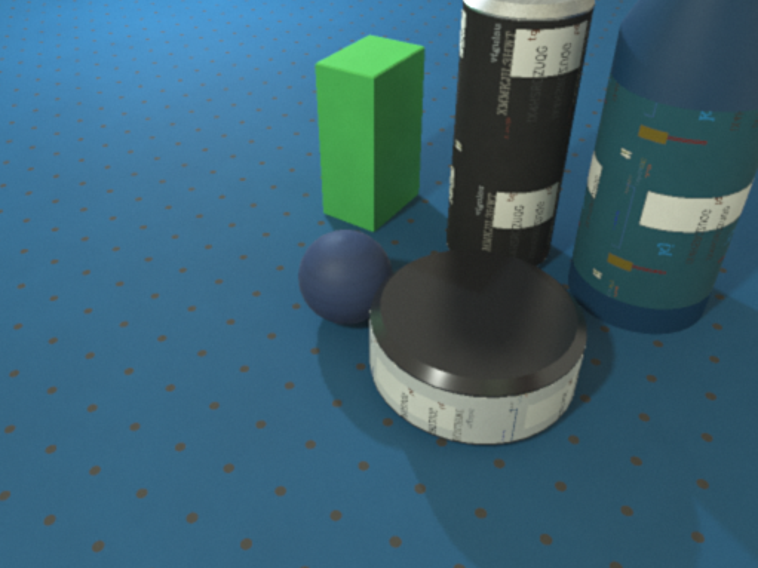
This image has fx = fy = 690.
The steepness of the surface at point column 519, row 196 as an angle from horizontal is 90°.
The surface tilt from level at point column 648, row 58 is 90°.
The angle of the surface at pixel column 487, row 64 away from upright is 0°.
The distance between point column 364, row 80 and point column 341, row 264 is 3.7 in.
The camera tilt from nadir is 51°.
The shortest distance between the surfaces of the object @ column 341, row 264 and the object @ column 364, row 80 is 1.8 in.
